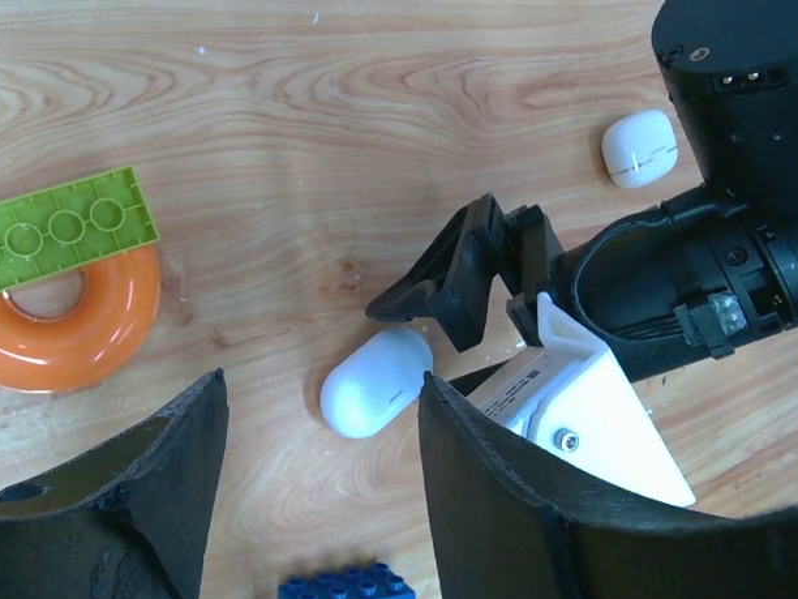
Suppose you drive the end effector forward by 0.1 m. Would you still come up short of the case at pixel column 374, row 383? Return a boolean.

false

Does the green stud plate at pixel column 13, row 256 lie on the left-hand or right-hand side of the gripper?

Looks like left.

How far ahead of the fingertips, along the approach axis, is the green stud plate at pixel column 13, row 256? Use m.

0.073 m ahead.

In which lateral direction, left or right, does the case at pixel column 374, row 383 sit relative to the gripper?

That's right.

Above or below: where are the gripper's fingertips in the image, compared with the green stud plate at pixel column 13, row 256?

In the image, the gripper's fingertips are below the green stud plate at pixel column 13, row 256.

